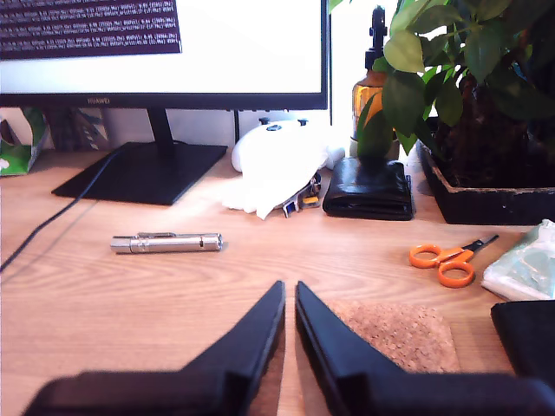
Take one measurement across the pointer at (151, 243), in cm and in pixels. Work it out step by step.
Actual size ≈ 11.3 cm
Endpoints: (111, 243), (223, 243)
Size in the image = 223 - 111 = 112 px
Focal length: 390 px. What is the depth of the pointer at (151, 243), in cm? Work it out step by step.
Distance = focal length × actual size / size in the image = 390 × 11.3 / 112 = 39.3 cm
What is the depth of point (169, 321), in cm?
31.6
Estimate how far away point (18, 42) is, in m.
0.47
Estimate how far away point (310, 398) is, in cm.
9.8
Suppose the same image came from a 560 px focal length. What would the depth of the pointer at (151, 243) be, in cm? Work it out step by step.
Distance = focal length × actual size / size in the image = 560 × 11.3 / 112 = 56.5 cm
